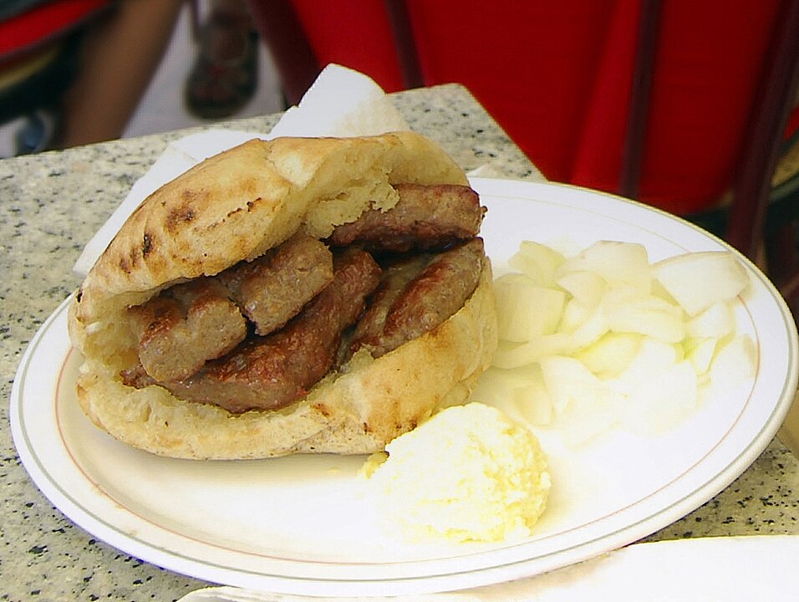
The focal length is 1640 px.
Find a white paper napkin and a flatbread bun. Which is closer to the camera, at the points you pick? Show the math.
White paper napkin: at (311, 117), depth ≈ 75.3 cm
Flatbread bun: at (239, 232), depth ≈ 57.0 cm
Compare the depths: 57.0 < 75.3
Closer to the camera: flatbread bun
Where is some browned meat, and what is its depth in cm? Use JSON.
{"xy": [287, 347], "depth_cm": 59.5}
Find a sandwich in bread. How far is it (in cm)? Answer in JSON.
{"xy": [289, 303], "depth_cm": 59.0}
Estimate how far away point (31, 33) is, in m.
1.270
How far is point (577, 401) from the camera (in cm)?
61.7
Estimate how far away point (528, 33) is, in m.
1.070
